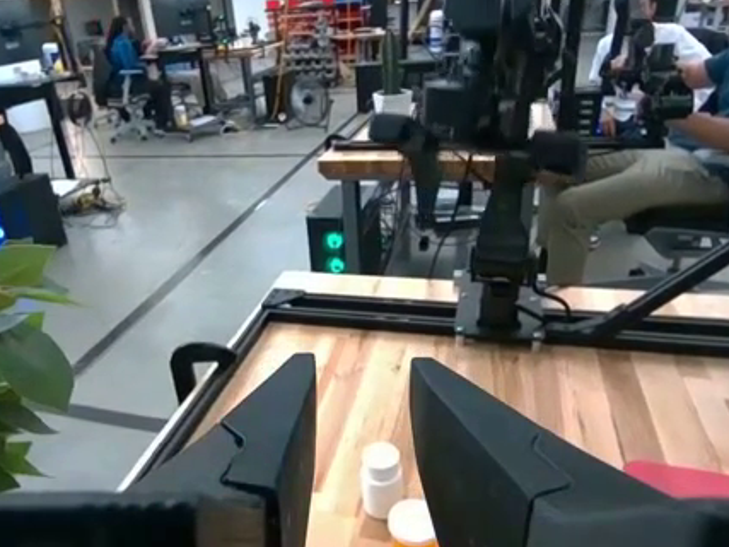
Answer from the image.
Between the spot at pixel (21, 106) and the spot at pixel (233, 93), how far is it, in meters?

3.064 m

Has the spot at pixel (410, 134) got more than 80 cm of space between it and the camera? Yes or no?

No

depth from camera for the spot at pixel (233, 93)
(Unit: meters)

6.821 m

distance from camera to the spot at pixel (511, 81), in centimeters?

47.2 cm

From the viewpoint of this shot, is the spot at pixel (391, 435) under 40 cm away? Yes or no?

No

